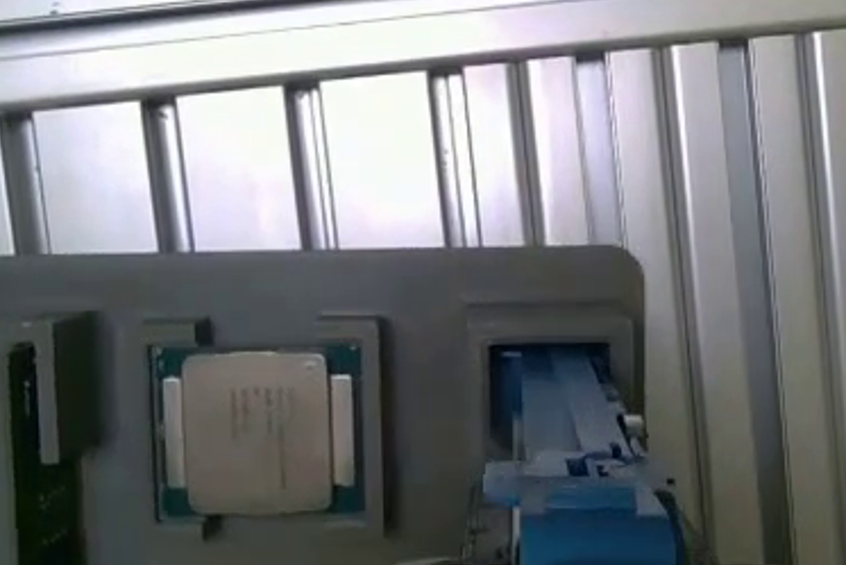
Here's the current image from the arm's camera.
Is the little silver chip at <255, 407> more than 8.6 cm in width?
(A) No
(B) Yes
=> (A) No
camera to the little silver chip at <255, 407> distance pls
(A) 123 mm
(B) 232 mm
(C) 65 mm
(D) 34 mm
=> (B) 232 mm
